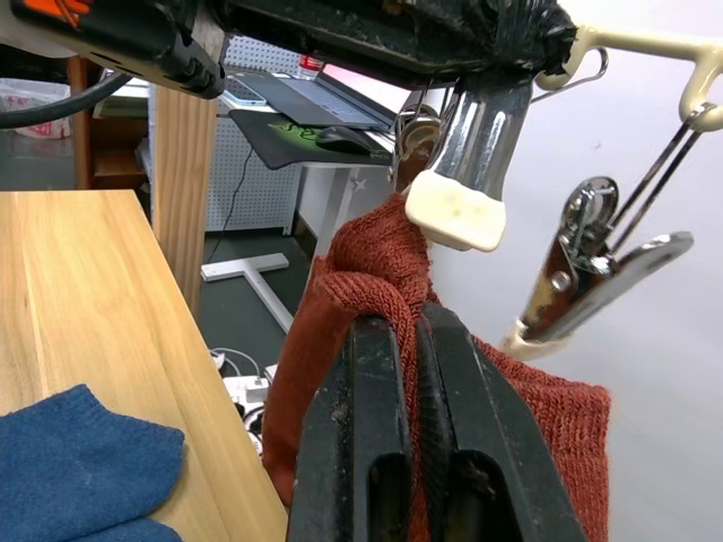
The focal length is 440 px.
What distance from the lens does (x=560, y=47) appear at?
3.78 inches

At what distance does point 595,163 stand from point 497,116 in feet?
2.474

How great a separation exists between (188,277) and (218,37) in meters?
0.411

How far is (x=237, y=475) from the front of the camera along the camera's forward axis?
0.254 meters

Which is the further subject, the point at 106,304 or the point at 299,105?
the point at 299,105

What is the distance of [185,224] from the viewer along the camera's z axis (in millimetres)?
440

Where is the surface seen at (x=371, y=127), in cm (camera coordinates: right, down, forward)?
(2.2, -33.3, 106.0)

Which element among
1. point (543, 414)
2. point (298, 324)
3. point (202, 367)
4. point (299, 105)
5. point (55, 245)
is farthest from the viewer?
point (299, 105)

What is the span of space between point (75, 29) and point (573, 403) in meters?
0.121

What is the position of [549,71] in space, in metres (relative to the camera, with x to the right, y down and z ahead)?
(0.043, -0.044, 0.099)

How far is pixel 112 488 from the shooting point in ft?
0.735

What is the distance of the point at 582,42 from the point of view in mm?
102

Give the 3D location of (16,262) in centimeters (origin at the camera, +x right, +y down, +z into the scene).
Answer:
(-27.9, -0.2, 35.0)

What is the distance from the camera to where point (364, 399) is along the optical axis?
67 mm

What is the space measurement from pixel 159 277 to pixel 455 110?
345mm

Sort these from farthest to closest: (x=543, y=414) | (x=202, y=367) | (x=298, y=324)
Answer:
(x=202, y=367)
(x=298, y=324)
(x=543, y=414)

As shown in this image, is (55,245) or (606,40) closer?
(606,40)

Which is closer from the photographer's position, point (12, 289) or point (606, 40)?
point (606, 40)

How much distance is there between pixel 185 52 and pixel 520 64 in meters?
0.070

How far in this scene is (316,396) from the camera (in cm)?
7.1

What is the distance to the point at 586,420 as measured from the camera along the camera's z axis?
91 mm

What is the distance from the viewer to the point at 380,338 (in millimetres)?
81

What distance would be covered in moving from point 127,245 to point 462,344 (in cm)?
40.1
